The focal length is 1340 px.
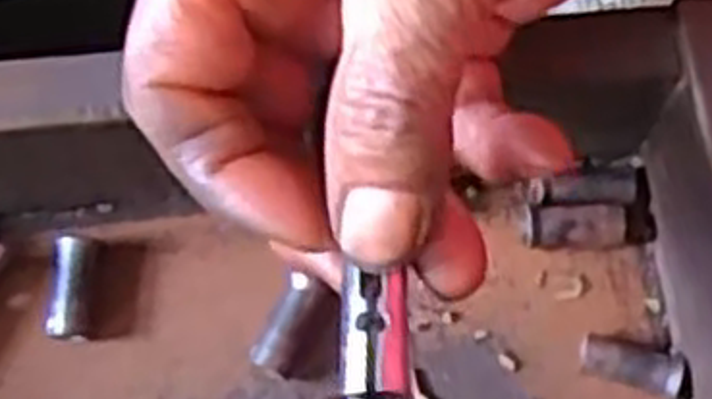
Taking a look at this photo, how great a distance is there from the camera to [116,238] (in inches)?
13.22

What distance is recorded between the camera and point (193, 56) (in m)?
0.244

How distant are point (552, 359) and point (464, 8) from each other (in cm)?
13.4

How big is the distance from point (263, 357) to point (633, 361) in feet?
0.291

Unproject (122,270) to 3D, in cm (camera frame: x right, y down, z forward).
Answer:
(-5.8, 1.8, 33.4)

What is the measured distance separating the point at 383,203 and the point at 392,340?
0.95 inches

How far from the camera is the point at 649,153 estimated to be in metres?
0.331

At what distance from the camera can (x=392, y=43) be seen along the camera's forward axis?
0.729ft

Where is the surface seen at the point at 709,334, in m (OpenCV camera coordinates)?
(0.081, 0.031, 0.308)

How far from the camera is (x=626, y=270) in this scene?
33.7 cm

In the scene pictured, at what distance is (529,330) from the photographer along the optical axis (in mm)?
332

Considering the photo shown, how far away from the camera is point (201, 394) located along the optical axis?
325 mm

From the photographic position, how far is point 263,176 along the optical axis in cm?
24.6

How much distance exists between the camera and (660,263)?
0.334 m

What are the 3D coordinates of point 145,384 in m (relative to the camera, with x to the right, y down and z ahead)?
(-0.051, 0.045, 0.326)
